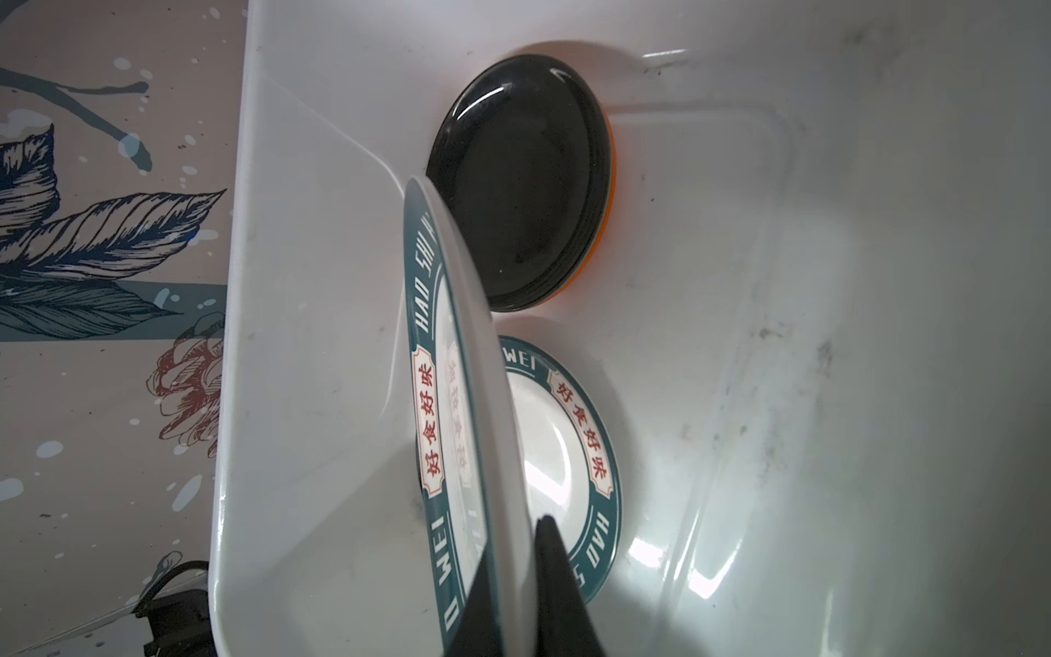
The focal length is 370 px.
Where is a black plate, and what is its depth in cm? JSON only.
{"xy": [524, 182], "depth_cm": 24.2}
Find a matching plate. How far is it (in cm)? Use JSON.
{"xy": [556, 433], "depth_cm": 24.8}
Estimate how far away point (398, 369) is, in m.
0.31
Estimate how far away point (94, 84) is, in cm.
43.8
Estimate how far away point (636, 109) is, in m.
0.22
